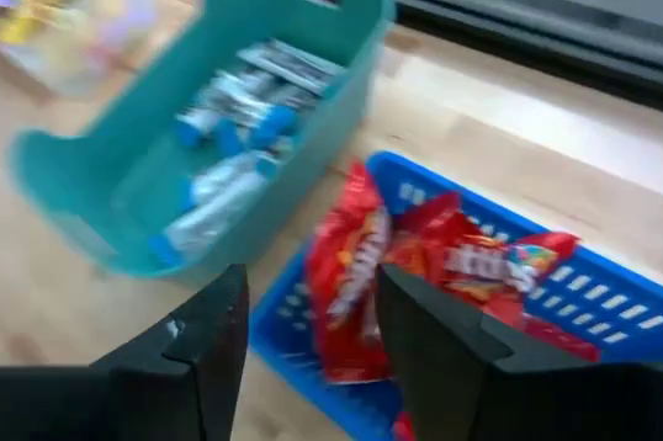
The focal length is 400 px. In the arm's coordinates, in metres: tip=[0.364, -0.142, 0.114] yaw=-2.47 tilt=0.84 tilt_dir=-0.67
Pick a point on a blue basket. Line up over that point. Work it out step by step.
Blue basket: at (608, 304)
Going straight down, the gripper lands at: (353, 339)
Offset right in the picture: about 0.108 m
Offset up in the picture: about 0.011 m
Picture right, in the arm's axes = (cos(yaw), sin(yaw)) = (cos(-2.47), sin(-2.47)) = (-0.783, -0.622)
Picture up, in the arm's axes = (-sin(yaw), cos(yaw)) = (0.622, -0.783)
Move = offset right * picture right + offset up * picture up = 0.108 * (-0.783, -0.622) + 0.011 * (0.622, -0.783) = (-0.078, -0.076) m
Target = tip + move = (0.364, -0.142) + (-0.078, -0.076) = (0.286, -0.218) m
Distance to move = sqrt((-0.078)^2 + (-0.076)^2) = 0.109 m
Lined up before the move (within 0.02 m)? 0.109 >= 0.02, so no
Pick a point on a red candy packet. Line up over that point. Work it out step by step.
Red candy packet: at (353, 232)
Going straight down, the gripper lands at: (353, 339)
Offset right in the picture: about 0.005 m
Offset up in the picture: about 0.040 m
Picture right, in the arm's axes = (cos(yaw), sin(yaw)) = (cos(-2.47), sin(-2.47)) = (-0.783, -0.622)
Picture up, in the arm's axes = (-sin(yaw), cos(yaw)) = (0.622, -0.783)
Move = offset right * picture right + offset up * picture up = 0.005 * (-0.783, -0.622) + 0.040 * (0.622, -0.783) = (0.021, -0.034) m
Target = tip + move = (0.364, -0.142) + (0.021, -0.034) = (0.385, -0.176) m
Distance to move = sqrt(0.021^2 + (-0.034)^2) = 0.040 m
Lined up before the move (within 0.02 m)? 0.040 >= 0.02, so no
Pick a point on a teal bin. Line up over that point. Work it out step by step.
Teal bin: at (101, 178)
Going straight down, the gripper lands at: (353, 339)
Offset right in the picture: about -0.160 m
Offset up in the picture: about 0.111 m
Picture right, in the arm's axes = (cos(yaw), sin(yaw)) = (cos(-2.47), sin(-2.47)) = (-0.783, -0.622)
Picture up, in the arm's axes = (-sin(yaw), cos(yaw)) = (0.622, -0.783)
Move = offset right * picture right + offset up * picture up = -0.160 * (-0.783, -0.622) + 0.111 * (0.622, -0.783) = (0.194, 0.013) m
Target = tip + move = (0.364, -0.142) + (0.194, 0.013) = (0.558, -0.129) m
Distance to move = sqrt(0.194^2 + 0.013^2) = 0.194 m
Lined up before the move (within 0.02 m)? 0.194 >= 0.02, so no
